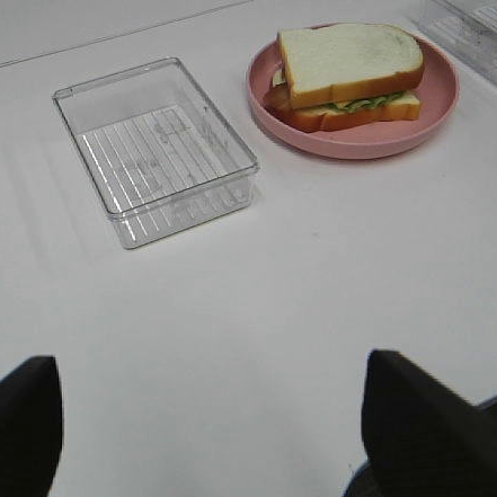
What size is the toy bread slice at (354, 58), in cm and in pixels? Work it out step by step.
Real size ≈ 13.3 cm
Opposite edges: (284, 70), (419, 48)
Apparent size = √((419 − 284)² + (70 − 48)²) = 137 px
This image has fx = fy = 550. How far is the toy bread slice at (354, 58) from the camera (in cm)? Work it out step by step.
Depth = focal length × real size ÷ apparent size = 550 × 13.3 ÷ 137 = 53.4 cm
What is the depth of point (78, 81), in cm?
63.7
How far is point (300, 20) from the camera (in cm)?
70.1
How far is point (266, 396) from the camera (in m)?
0.380
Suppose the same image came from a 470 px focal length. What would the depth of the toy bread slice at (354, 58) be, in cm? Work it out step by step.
Depth = focal length × real size ÷ apparent size = 470 × 13.3 ÷ 137 = 45.6 cm
